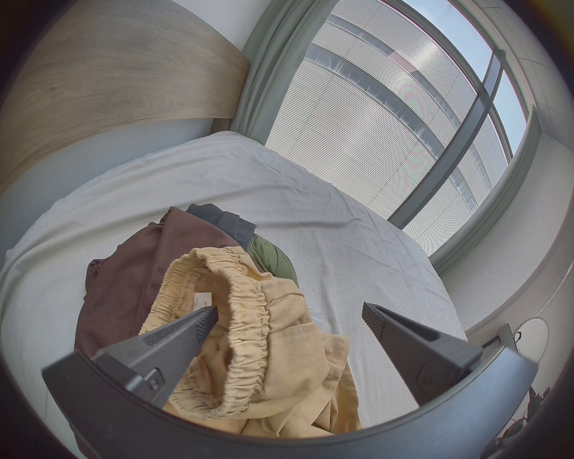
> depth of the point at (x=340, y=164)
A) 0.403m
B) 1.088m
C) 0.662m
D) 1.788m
B) 1.088m
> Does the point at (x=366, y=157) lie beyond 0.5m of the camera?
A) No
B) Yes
B) Yes
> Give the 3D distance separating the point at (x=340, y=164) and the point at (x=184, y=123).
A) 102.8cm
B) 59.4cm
A) 102.8cm
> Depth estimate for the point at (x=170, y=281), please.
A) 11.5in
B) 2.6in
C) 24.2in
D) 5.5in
D) 5.5in
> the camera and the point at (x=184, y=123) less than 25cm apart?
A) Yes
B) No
B) No
